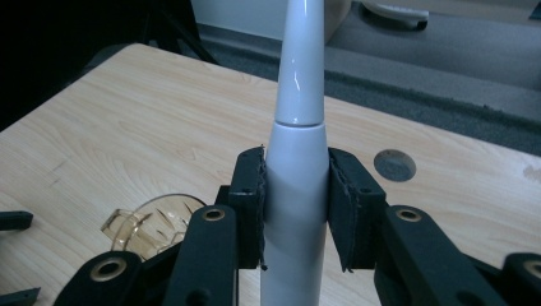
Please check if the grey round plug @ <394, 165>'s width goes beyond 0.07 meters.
No

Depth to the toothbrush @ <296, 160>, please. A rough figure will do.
9 centimeters

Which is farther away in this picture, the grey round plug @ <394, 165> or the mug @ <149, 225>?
The grey round plug

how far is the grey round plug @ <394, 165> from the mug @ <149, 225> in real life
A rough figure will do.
28 centimeters

